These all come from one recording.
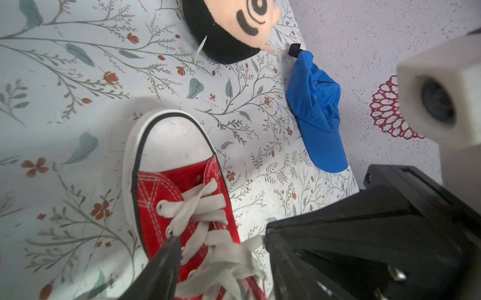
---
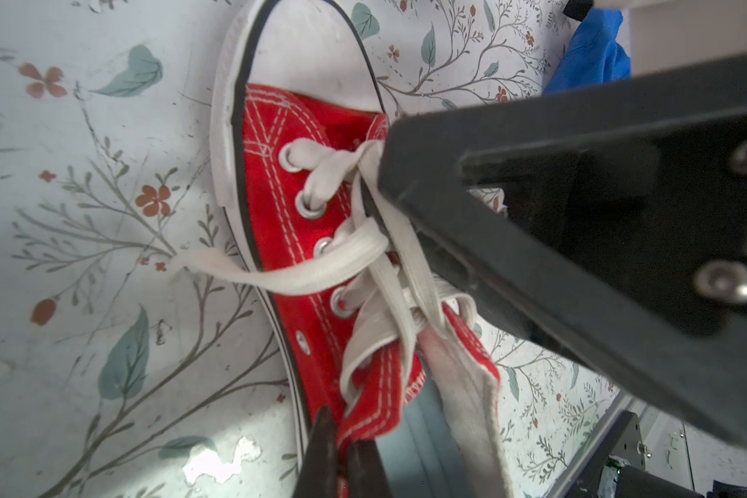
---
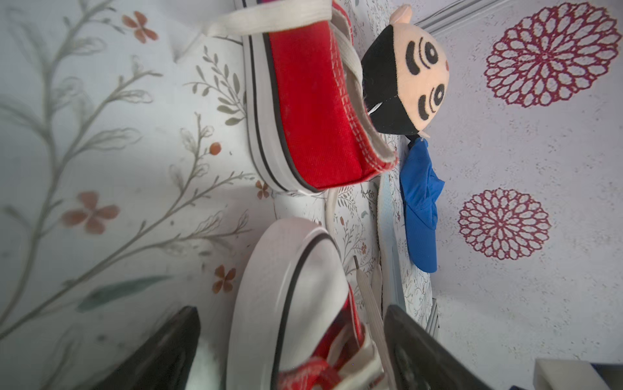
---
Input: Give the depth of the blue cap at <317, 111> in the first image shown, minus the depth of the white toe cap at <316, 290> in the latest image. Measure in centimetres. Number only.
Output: 24.2
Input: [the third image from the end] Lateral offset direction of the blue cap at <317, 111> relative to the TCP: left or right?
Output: right
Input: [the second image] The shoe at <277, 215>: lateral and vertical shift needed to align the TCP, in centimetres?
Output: 2.4 left, then 5.6 up
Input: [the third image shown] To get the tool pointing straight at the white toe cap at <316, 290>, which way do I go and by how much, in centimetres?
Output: 0.9 right, then 0.4 up
